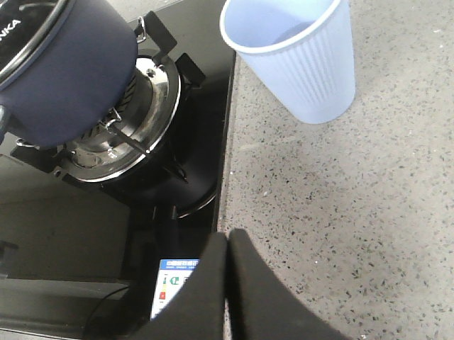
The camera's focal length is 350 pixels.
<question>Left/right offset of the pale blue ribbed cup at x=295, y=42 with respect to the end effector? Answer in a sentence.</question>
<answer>The lateral move that lines the hand up with the pale blue ribbed cup at x=295, y=42 is 39 millimetres right.</answer>
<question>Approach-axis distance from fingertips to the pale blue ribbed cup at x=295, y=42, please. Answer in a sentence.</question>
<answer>In the gripper's forward direction, the gap from the tips to the pale blue ribbed cup at x=295, y=42 measures 114 millimetres.</answer>
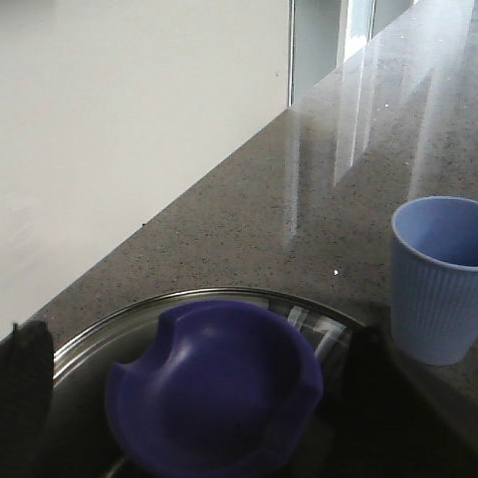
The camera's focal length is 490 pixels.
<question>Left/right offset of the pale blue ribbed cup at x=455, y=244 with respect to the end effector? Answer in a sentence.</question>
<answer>The lateral move that lines the hand up with the pale blue ribbed cup at x=455, y=244 is 190 millimetres right.</answer>
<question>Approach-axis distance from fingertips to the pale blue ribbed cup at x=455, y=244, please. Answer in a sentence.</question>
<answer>In the gripper's forward direction, the gap from the tips to the pale blue ribbed cup at x=455, y=244 measures 236 millimetres.</answer>
